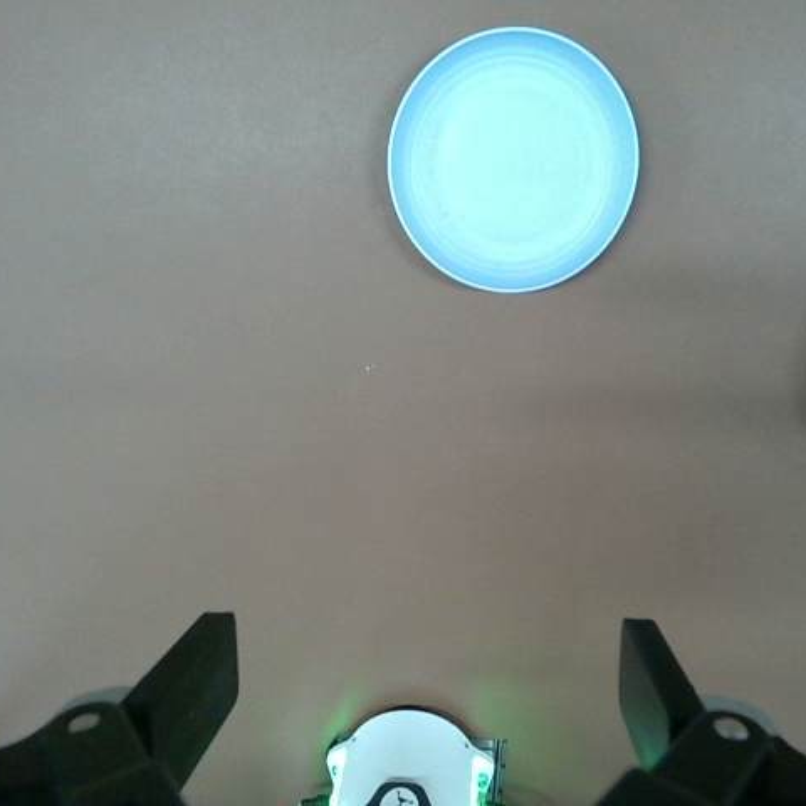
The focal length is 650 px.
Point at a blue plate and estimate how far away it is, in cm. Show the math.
Location: (516, 150)
Opposite edges: (388, 159), (638, 159)
Span in pixels = 638 - 388 = 250 px
True span ≈ 19.8 cm
Depth = focal length * true span / span in pixels = 650 * 19.8 / 250 = 51.5 cm
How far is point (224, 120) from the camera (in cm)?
53.1
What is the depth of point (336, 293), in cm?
57.4
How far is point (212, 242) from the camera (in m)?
0.563
